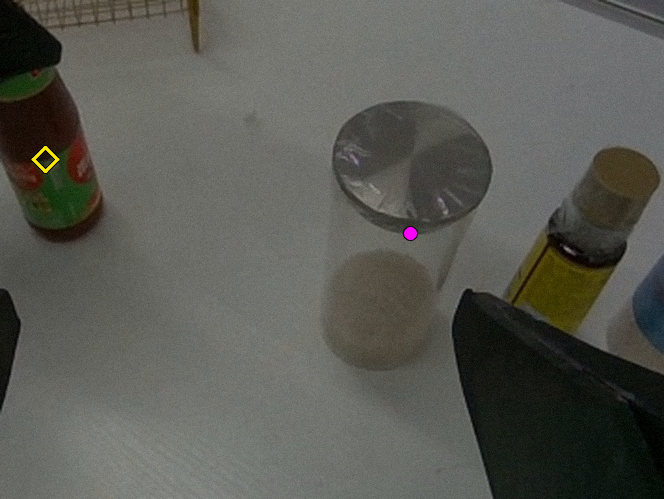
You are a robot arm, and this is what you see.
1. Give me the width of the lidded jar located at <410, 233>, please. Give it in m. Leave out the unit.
0.059
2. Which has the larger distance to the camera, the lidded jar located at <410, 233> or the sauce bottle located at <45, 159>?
sauce bottle
